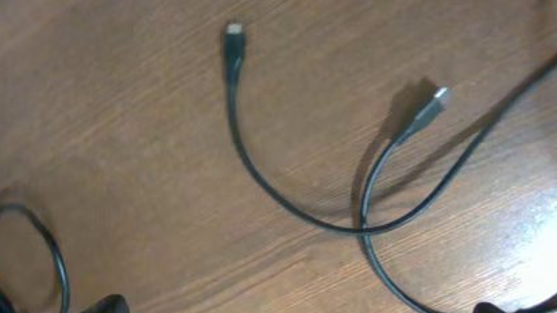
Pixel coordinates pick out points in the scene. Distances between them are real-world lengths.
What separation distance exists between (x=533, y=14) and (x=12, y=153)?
430 millimetres

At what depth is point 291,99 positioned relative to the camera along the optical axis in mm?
338

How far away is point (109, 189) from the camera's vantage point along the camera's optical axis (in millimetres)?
375

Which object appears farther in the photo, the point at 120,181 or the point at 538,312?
the point at 120,181

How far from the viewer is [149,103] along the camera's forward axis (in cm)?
36.1

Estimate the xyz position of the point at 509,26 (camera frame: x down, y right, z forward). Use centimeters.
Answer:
(-9.3, 16.4, 30.4)

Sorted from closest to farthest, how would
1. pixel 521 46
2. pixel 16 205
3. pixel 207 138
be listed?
pixel 521 46
pixel 207 138
pixel 16 205

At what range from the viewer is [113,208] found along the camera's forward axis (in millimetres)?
376

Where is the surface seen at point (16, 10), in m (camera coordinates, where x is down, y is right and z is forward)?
(-0.121, -0.217, 0.376)

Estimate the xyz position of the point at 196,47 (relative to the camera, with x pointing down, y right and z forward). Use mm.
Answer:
(-85, -64, 349)

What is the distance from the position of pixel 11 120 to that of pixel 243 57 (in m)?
0.212

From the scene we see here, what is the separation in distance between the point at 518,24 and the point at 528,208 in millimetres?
133

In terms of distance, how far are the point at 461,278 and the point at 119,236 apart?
0.282 m

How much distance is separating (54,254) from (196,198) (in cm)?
14.2

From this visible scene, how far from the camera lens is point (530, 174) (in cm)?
31.0

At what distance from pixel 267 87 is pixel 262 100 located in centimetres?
1.1

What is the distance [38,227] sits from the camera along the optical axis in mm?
392

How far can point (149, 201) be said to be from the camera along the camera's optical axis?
369 millimetres

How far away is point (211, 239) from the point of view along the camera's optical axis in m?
0.362

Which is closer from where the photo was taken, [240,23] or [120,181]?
[240,23]

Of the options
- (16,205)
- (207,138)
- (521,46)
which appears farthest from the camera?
(16,205)

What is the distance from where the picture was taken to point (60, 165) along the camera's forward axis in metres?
0.382

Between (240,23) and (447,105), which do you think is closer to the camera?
(447,105)
